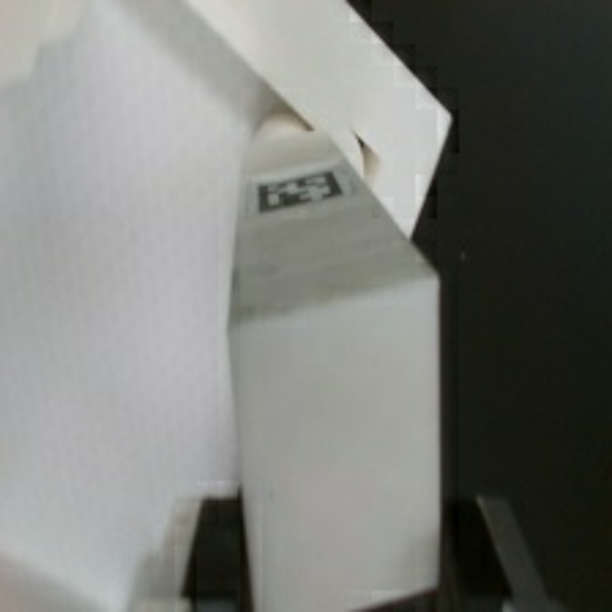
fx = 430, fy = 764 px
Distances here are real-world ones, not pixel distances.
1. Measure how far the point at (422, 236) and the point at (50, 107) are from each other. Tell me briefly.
Around 0.16 meters, point to point.
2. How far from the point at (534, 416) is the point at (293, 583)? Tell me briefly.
approx 0.20 meters
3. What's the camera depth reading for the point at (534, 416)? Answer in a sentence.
That's 0.23 meters.
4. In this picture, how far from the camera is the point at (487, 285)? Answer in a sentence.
It's about 0.21 meters away.
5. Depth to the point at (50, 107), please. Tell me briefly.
Close to 0.17 meters.
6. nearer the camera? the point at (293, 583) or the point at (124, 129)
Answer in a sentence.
The point at (293, 583) is nearer the lens.
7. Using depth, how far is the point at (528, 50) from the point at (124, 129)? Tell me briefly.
Straight line: 0.17 meters.
